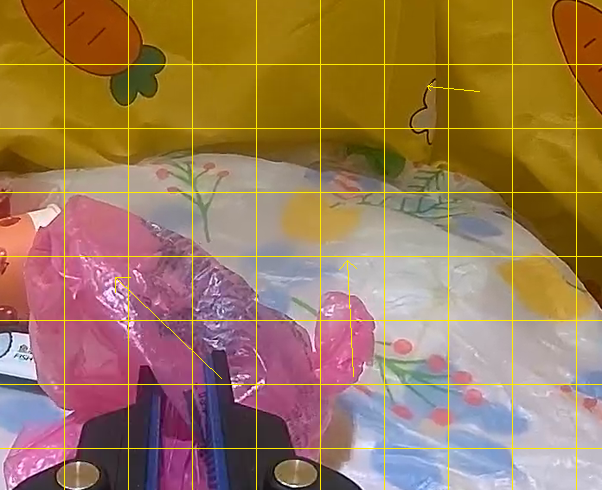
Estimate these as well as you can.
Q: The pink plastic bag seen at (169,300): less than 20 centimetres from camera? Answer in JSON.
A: {"answer": true}
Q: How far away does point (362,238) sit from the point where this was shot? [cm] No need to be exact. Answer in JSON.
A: {"answer_cm": 40}
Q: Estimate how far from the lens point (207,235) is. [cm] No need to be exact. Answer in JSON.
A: {"answer_cm": 40}
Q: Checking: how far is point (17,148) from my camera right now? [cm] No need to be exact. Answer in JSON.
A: {"answer_cm": 42}
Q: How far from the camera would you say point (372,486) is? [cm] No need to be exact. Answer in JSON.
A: {"answer_cm": 22}
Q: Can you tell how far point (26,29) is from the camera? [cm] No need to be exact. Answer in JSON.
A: {"answer_cm": 42}
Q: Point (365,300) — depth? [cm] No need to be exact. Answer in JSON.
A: {"answer_cm": 34}
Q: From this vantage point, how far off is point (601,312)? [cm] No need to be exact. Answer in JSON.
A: {"answer_cm": 36}
